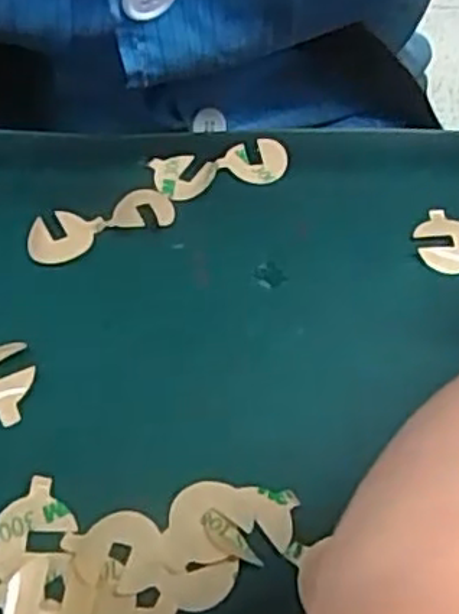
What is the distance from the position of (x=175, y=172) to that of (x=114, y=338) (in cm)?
5.6

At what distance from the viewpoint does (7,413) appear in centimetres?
18.6

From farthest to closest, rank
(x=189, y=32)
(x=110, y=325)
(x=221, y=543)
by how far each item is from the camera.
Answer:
(x=189, y=32)
(x=110, y=325)
(x=221, y=543)

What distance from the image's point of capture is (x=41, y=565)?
6.55 inches

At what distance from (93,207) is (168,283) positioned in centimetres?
3.2

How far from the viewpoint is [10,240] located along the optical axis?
0.700 feet

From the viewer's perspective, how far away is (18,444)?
18.3 centimetres

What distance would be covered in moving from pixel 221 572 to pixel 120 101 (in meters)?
0.243

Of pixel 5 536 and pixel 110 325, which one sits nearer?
pixel 5 536

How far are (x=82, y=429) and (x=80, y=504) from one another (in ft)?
0.056

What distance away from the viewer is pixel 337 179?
0.227m

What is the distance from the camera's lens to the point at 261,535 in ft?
0.560

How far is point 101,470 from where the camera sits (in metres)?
0.180

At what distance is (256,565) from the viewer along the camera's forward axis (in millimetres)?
168

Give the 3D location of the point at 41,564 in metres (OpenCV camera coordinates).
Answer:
(-0.037, 0.050, 0.166)

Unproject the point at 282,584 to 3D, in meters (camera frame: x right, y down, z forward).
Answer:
(0.010, 0.054, 0.167)

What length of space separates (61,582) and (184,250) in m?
0.086

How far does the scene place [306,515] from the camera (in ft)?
0.572

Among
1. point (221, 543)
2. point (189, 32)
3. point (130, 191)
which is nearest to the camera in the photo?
point (221, 543)

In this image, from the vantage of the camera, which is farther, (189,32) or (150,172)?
(189,32)

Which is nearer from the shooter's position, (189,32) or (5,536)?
(5,536)

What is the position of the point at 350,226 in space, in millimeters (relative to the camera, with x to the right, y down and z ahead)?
(33, -22, 219)
